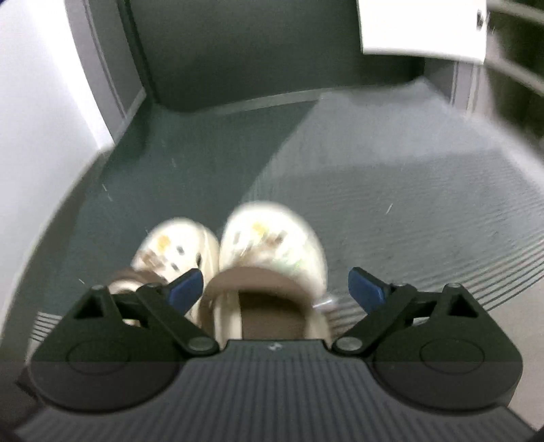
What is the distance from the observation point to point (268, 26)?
0.57 meters

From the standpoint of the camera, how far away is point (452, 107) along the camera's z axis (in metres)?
0.58

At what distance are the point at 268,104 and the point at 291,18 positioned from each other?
0.28m

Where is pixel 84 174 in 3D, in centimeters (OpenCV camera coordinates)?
(-49.8, -10.3, 50.6)

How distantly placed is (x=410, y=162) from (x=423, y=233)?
17.9cm

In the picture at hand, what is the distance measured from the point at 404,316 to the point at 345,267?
0.829 ft

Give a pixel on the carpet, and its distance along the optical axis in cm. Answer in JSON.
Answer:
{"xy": [408, 203], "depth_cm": 37.3}

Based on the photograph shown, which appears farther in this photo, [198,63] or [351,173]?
[198,63]

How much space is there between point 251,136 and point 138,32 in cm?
50.9

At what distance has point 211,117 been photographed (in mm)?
732

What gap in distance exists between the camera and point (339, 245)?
34.3 centimetres

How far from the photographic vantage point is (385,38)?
445 mm

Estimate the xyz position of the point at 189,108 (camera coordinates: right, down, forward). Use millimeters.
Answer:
(-282, -335, 724)

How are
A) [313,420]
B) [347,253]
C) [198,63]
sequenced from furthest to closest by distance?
[198,63], [347,253], [313,420]

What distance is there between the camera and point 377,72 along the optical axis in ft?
2.17

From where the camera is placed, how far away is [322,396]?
4.1 cm

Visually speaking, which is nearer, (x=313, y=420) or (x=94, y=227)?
(x=313, y=420)

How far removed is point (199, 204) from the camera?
17.89 inches
